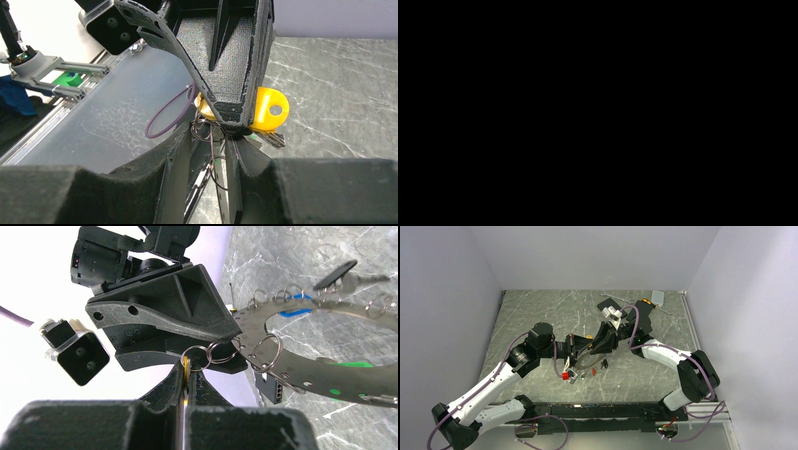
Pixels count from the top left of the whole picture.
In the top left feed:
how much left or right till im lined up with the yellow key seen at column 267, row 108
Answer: 2.9 centimetres right.
